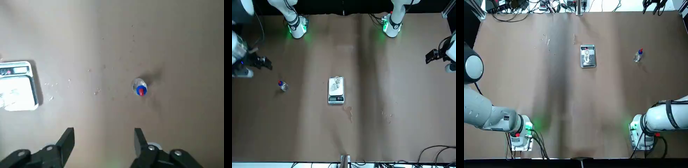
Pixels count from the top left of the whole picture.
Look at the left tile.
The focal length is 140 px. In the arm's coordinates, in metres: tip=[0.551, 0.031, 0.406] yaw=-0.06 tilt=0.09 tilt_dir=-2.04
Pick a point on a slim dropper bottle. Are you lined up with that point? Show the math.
Slim dropper bottle: pixel (140, 88)
Spot straight below the gripper: (114, 78)
Offset right in the picture ~ 0.090 m
Offset up in the picture ~ -0.017 m
Picture right, in the arm's axes = (cos(yaw), sin(yaw)) = (cos(-0.06), sin(-0.06)) = (0.998, -0.060)
Picture up, in the arm's axes = (-sin(yaw), cos(yaw)) = (0.060, 0.998)
Move = offset right * picture right + offset up * picture up = 0.090 * (0.998, -0.060) + (-0.017) * (0.060, 0.998) = (0.089, -0.022) m
Goal = tip + move = (0.551, 0.031) + (0.089, -0.022) = (0.640, 0.009) m
Length of the move = sqrt(0.089**2 + (-0.022)**2) = 0.092 m
Lined up (within 0.02 m)? 0.092 >= 0.02, so no
